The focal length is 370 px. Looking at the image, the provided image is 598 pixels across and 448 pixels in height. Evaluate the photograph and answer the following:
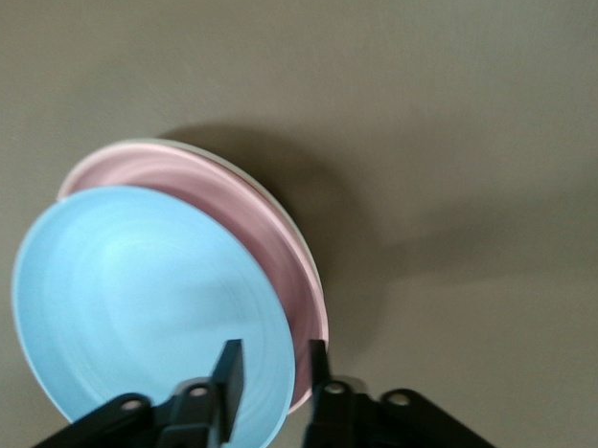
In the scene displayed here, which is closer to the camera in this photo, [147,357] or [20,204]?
[147,357]

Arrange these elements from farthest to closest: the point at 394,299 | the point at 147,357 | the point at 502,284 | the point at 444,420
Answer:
1. the point at 147,357
2. the point at 394,299
3. the point at 502,284
4. the point at 444,420

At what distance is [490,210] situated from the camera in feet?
0.631

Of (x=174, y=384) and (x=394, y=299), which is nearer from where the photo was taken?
(x=394, y=299)

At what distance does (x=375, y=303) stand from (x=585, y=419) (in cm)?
13.7

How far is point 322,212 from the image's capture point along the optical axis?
217 millimetres

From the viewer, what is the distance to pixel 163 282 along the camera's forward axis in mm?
233

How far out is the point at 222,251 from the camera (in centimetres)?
20.9

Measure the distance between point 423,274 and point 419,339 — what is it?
1.78 inches

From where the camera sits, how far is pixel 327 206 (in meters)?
0.216

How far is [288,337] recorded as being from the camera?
204 mm

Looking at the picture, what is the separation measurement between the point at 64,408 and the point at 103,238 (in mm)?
129

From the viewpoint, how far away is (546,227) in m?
0.186

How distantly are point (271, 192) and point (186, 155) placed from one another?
0.177 ft

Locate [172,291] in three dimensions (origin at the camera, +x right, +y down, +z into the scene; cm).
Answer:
(-8.0, 4.3, 23.4)

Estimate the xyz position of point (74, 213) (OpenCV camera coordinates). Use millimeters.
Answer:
(-129, -6, 212)

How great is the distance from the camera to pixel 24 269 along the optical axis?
22.9 cm

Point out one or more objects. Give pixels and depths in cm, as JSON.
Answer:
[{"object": "beige plate", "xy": [220, 163], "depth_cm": 20.1}, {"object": "pink plate", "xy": [273, 234], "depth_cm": 18.6}, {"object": "blue plate", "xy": [134, 291], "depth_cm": 24.2}]
